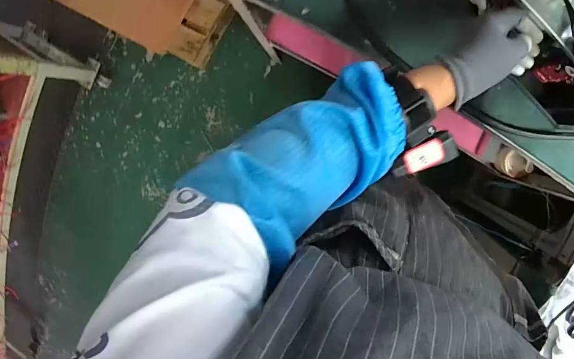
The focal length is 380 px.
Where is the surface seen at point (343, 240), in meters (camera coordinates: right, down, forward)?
(0.052, 0.057, 0.347)

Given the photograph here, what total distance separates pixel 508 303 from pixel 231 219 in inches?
11.27

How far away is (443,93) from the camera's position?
1.015ft

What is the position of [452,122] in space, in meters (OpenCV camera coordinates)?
(0.439, -0.154, 0.931)

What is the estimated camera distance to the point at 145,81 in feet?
4.07

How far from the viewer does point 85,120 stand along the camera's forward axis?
129.0 cm

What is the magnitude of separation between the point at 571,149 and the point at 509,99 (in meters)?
0.15

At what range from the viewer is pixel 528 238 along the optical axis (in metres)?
0.71

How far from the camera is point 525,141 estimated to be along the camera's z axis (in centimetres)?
51.2

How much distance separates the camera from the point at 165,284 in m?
0.21

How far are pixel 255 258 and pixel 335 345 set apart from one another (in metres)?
0.09

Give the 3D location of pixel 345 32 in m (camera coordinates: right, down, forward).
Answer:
(0.077, -0.209, 0.502)

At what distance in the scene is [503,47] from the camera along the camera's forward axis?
303 mm

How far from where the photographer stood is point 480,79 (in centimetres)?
30.6

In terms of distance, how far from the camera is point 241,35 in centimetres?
119.4
